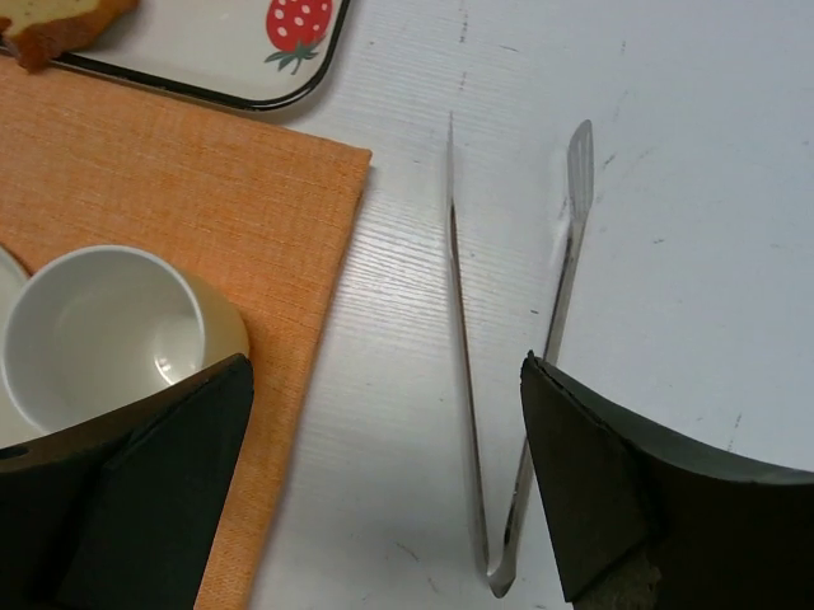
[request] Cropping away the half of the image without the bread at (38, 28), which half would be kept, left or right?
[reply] left
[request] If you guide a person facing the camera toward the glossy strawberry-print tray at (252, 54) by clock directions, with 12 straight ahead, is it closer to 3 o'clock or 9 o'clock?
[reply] 3 o'clock
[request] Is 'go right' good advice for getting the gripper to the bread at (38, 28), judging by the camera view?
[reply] no
